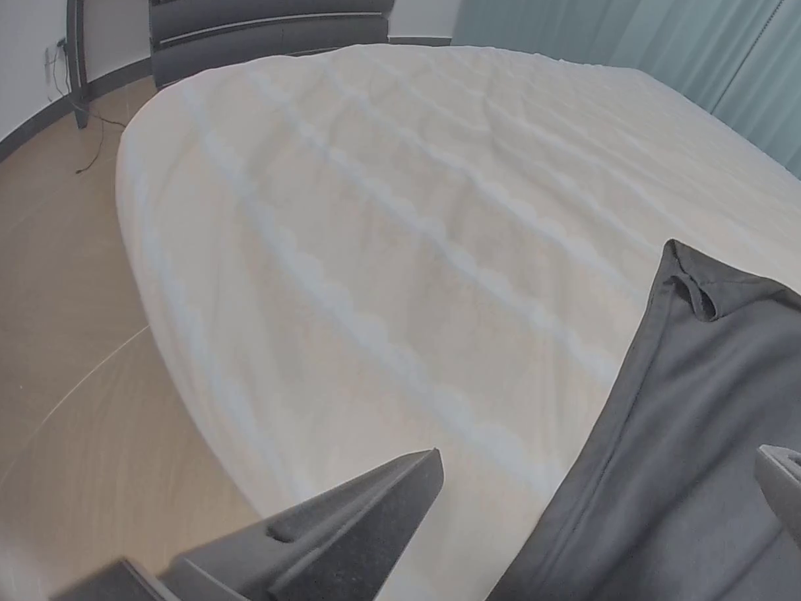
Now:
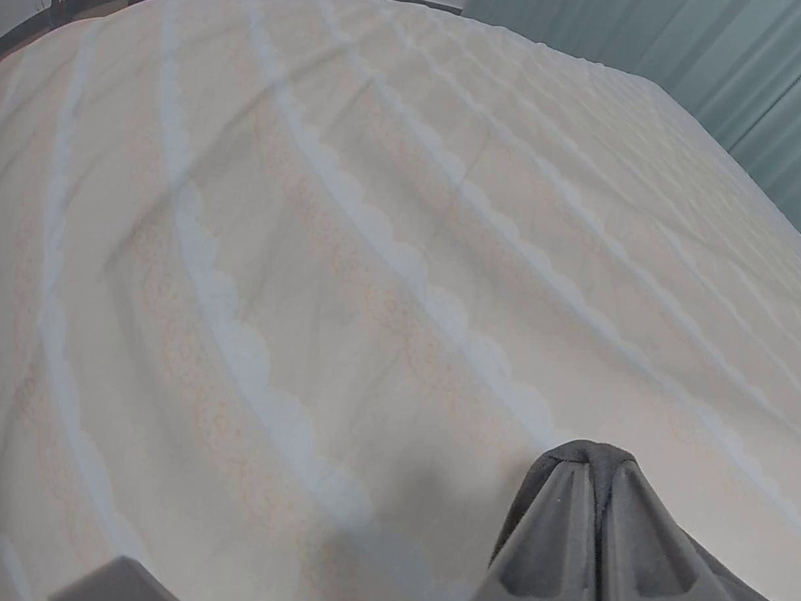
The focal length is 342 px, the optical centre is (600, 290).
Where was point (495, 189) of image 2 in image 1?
[605, 139]
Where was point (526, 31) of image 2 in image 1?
[516, 46]
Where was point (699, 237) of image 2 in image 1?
[703, 160]
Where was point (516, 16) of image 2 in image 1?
[504, 34]
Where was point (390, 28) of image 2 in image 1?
[497, 65]
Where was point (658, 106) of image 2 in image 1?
[651, 88]
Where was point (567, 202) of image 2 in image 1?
[635, 144]
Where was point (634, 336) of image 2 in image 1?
[686, 191]
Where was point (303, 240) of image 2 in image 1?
[558, 153]
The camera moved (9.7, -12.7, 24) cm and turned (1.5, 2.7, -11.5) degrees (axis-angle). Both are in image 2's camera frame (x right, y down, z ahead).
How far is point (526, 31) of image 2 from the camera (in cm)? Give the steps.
In image 1: (516, 46)
Lens distortion: too large to triangulate
Depth by eye ≈ 140.6 cm
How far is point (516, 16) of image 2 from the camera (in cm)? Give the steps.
In image 1: (504, 34)
Lens distortion: too large to triangulate
Depth by eye ≈ 139.4 cm
